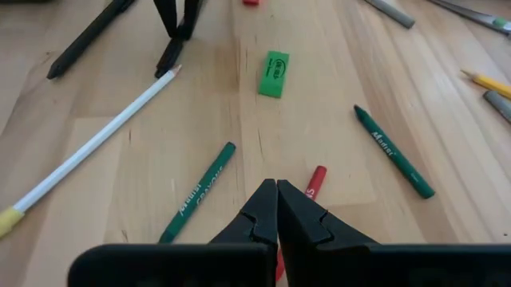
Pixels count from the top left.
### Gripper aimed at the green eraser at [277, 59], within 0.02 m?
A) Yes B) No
B

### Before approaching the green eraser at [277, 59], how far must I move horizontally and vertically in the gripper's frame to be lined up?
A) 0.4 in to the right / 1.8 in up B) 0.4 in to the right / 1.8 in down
A

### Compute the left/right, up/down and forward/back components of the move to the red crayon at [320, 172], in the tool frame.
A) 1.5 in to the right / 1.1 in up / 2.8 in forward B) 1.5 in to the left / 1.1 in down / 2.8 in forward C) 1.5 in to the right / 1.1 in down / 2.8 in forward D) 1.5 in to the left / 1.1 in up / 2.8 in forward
C

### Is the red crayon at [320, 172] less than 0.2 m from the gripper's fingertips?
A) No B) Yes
B

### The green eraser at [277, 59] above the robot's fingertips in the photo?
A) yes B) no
A

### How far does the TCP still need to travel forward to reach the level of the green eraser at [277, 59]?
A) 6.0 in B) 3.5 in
A

